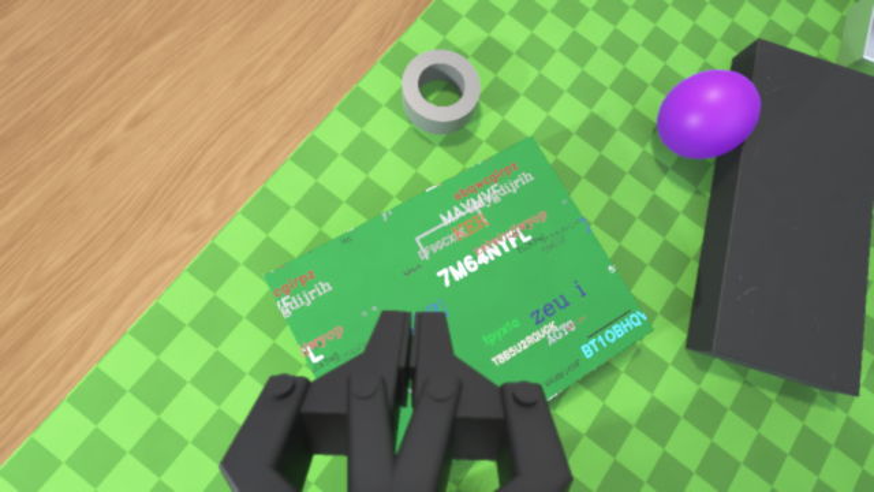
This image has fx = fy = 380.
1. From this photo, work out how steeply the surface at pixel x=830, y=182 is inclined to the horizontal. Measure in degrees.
0
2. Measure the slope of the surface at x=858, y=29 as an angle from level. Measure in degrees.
90
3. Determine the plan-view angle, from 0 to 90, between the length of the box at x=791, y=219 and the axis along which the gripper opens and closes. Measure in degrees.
75
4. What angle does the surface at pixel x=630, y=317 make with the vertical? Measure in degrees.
90
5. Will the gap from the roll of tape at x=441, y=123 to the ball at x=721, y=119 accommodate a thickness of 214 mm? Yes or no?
no
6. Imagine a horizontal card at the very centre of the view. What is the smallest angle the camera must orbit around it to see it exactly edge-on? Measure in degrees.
79
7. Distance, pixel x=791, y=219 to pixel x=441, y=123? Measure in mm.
242
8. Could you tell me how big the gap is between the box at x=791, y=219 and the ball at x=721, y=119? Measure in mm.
5
